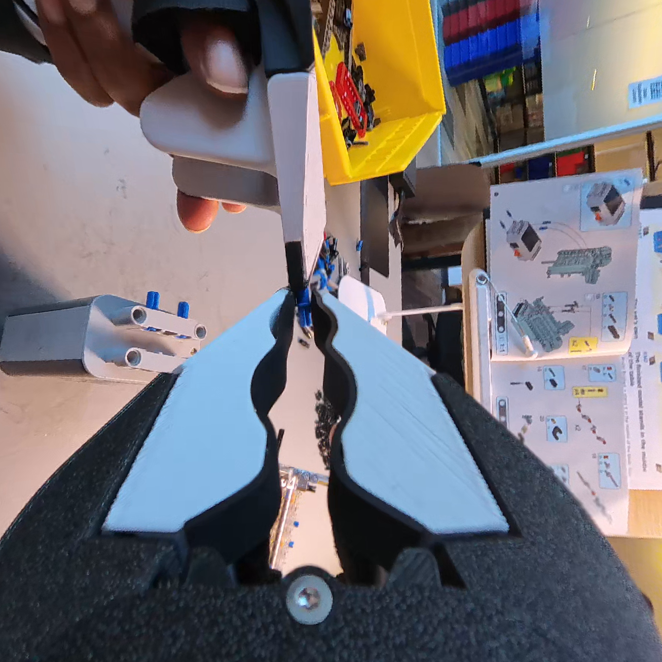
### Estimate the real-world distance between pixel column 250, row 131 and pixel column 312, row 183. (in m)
0.027 m

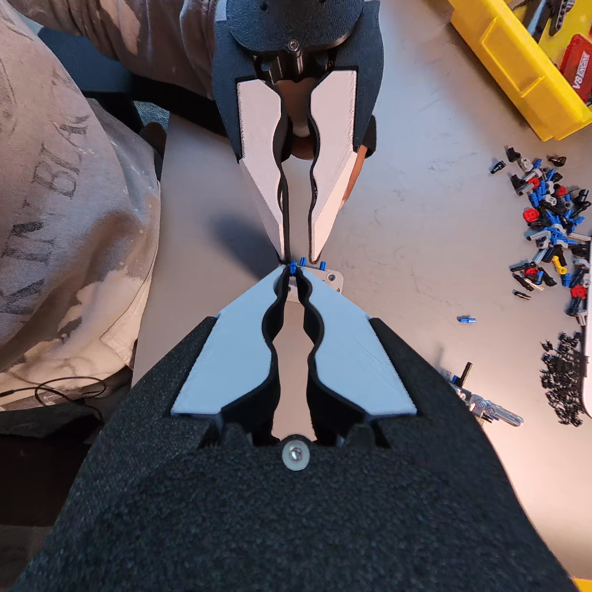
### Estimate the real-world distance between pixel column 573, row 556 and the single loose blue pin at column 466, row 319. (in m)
0.275 m

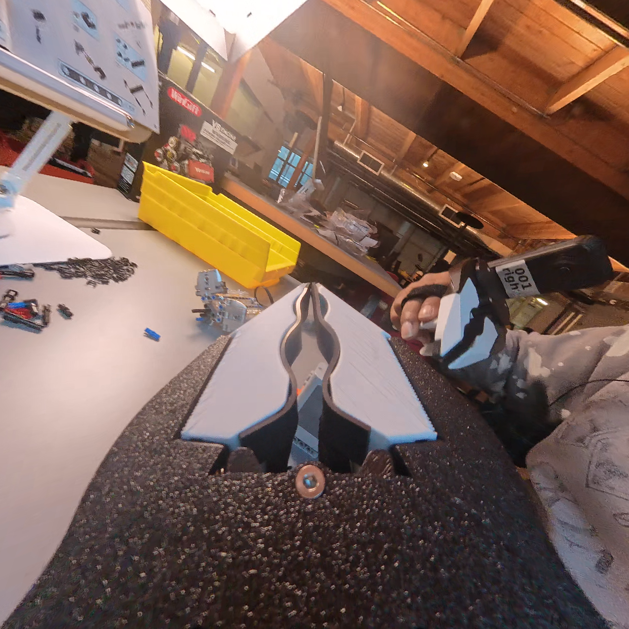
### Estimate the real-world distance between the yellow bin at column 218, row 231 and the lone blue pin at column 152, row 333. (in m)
0.277 m

